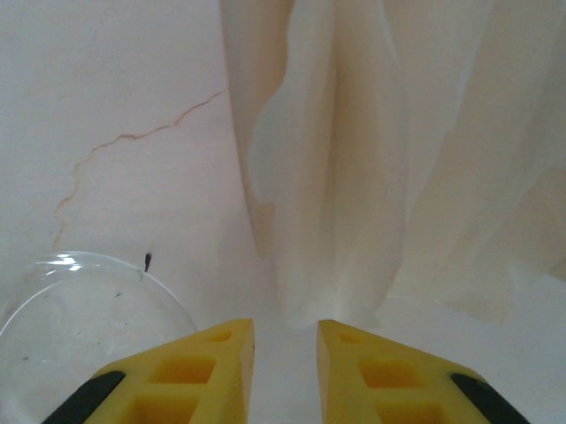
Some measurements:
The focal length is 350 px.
What distance is the surface at (83, 231) from the camera at?
I'd estimate 0.156 m.

Camera-to-surface at (335, 87) range?
About 0.153 m.

What's the distance from my viewpoint to the surface at (457, 123)?
0.159 m, roughly.

Estimate how far the surface at (200, 294) lies from the surface at (483, 337) in the physical scene.
About 0.134 m, straight-line.

Say the depth of the surface at (200, 294).
It's roughly 0.158 m from the lens.

